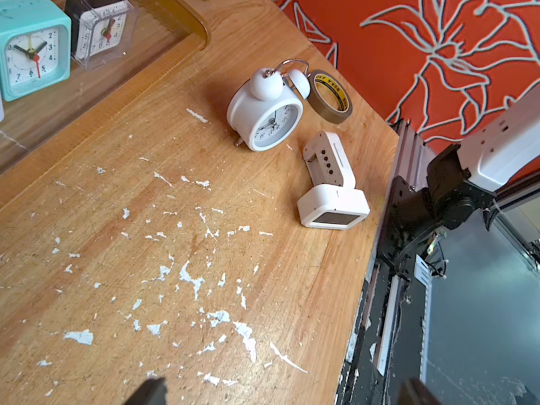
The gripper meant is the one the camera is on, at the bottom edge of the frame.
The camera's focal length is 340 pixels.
(1) Looking at the wrist camera feed, what's the up/down separation between the teal clock seen at (20, 28) and the gripper's pointing line? Give it in centimetres.
Solution: 8.4 cm up
(2) By how much should the gripper move forward to bring its tips level with the teal clock seen at (20, 28)? Give it in centimetres.
Solution: around 20.2 cm
(3) Sideways move to line up with the teal clock seen at (20, 28), please. Give it in centimetres.
Solution: 18.2 cm left
